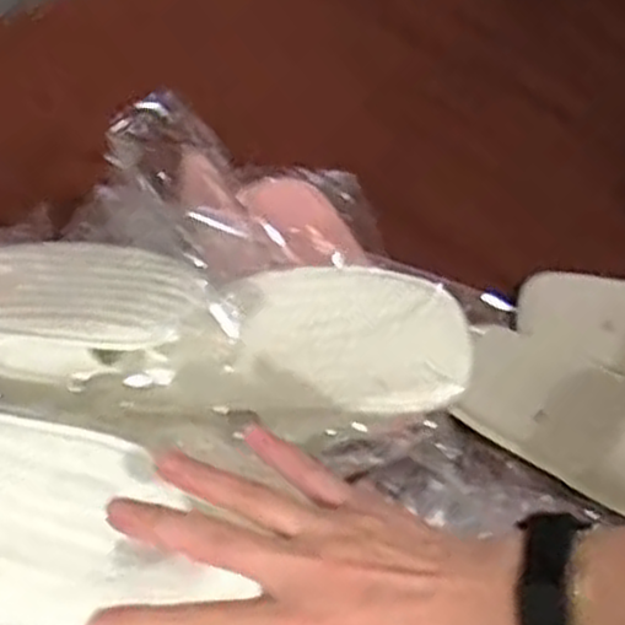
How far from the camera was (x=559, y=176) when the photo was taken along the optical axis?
817 mm

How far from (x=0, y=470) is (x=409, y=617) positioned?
22.1 cm

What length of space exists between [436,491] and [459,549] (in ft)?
0.628

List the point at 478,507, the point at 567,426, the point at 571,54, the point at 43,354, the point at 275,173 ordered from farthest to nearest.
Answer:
the point at 571,54
the point at 275,173
the point at 567,426
the point at 478,507
the point at 43,354

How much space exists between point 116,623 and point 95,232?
0.349m

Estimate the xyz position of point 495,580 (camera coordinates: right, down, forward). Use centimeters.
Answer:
(7.7, 11.2, 40.4)

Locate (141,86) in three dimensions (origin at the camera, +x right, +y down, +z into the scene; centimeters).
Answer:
(-16.3, -21.9, 93.8)

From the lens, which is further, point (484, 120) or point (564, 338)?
point (484, 120)

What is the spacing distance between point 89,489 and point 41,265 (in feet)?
0.568

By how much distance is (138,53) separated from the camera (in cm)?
93.1

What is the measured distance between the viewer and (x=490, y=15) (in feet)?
2.948

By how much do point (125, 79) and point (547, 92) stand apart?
0.405 metres

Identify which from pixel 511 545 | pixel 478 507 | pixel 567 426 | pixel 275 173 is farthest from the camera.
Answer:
pixel 275 173

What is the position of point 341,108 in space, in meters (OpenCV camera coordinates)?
(0.027, -0.183, 0.853)

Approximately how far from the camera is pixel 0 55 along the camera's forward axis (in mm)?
954

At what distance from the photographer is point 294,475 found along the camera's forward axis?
0.459 meters

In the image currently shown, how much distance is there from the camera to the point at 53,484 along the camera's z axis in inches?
19.56

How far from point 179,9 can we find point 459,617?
67.6cm

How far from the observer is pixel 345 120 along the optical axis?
0.853 m

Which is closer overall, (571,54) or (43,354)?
(43,354)

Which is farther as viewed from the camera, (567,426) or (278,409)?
(567,426)

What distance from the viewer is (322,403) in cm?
56.7

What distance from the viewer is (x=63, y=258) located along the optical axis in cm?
61.5
